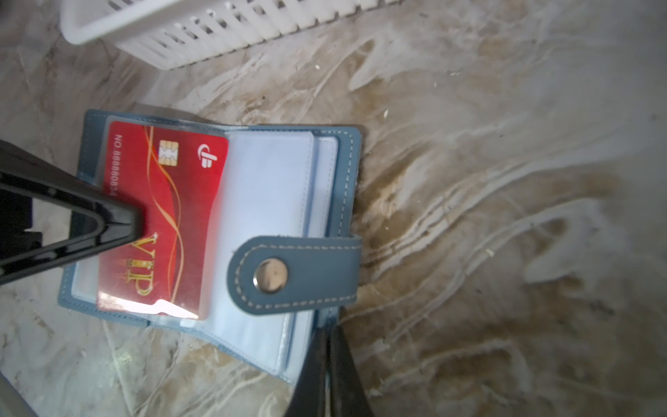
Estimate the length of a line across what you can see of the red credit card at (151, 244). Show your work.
True size ≈ 8.6 cm
Endpoints: (141, 312), (169, 128)
Size in the image = √((169 − 141)² + (312 − 128)²) = 186 px
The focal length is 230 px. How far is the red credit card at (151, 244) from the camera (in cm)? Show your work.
Distance from the camera = focal length × true size ÷ size in the image = 230 × 8.6 ÷ 186 = 10.6 cm
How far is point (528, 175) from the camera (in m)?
0.08
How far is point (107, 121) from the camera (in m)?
0.12
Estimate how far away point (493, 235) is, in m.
0.08
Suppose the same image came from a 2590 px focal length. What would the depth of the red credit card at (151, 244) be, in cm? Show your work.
Distance from the camera = focal length × true size ÷ size in the image = 2590 × 8.6 ÷ 186 = 119.8 cm
